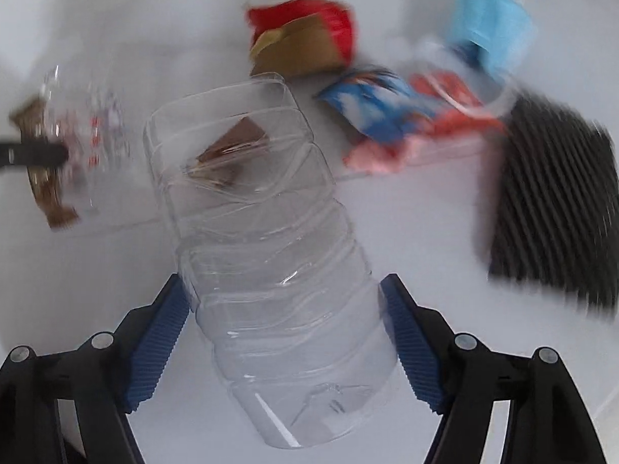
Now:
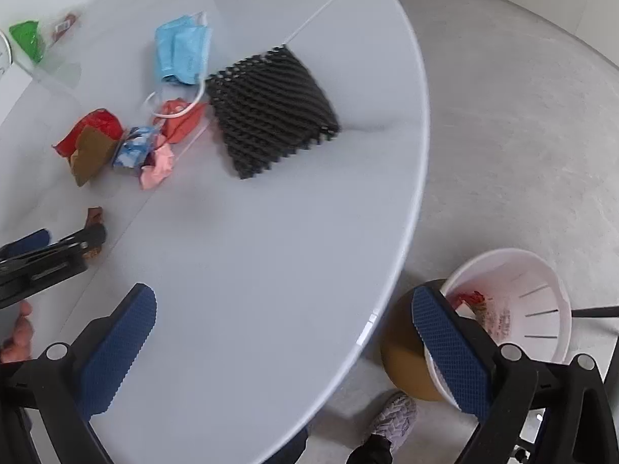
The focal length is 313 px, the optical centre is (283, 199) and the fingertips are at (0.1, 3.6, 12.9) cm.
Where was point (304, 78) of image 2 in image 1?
[614, 203]
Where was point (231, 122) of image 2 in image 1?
[520, 181]
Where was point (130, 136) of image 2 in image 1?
[373, 78]
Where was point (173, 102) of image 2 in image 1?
[457, 82]
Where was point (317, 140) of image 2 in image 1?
[590, 303]
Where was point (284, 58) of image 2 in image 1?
[605, 152]
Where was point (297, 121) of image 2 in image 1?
[583, 257]
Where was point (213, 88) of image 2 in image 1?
[521, 115]
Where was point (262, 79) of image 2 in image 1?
[576, 157]
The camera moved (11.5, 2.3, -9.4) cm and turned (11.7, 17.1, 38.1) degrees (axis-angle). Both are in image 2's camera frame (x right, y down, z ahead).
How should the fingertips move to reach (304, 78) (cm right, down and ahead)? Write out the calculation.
Match in image 1: (614, 203)
Lens distortion: too large to triangulate
Depth by eye ~ 26.2 cm
Right of the camera ~ 1.8 cm
Down from the camera ~ -10.7 cm
From the fingertips = (right, down, depth) - fingertips = (1.8, -10.7, 26.2) - (0.1, 3.6, 12.9) = (1.7, -14.3, 13.3) cm
Is that point where the fingertips would close? no
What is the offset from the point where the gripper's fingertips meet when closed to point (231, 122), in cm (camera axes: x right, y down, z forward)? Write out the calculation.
Match in image 1: (520, 181)
Lens distortion: too large to triangulate
Depth by eye ~ 27.3 cm
Right of the camera ~ -4.7 cm
Down from the camera ~ -6.9 cm
From the fingertips = (right, down, depth) - fingertips = (-4.7, -6.9, 27.3) - (0.1, 3.6, 12.9) = (-4.8, -10.5, 14.4) cm
Is that point where the fingertips would close? no
